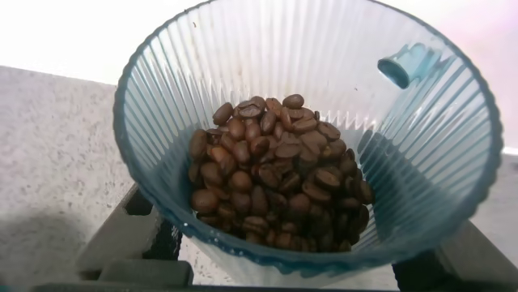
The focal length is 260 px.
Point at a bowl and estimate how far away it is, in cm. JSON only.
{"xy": [378, 72], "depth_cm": 11.7}
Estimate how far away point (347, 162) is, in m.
0.12
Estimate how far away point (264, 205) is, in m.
0.10
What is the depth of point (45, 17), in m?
0.32
